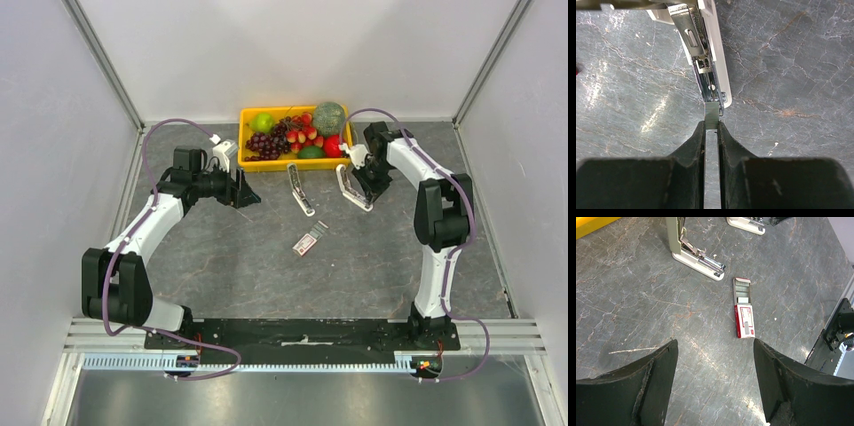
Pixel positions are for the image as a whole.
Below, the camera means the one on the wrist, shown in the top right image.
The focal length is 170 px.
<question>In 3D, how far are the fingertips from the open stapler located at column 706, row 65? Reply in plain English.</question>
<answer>The open stapler located at column 706, row 65 is located 2.1 in from the end effector's fingertips.</answer>
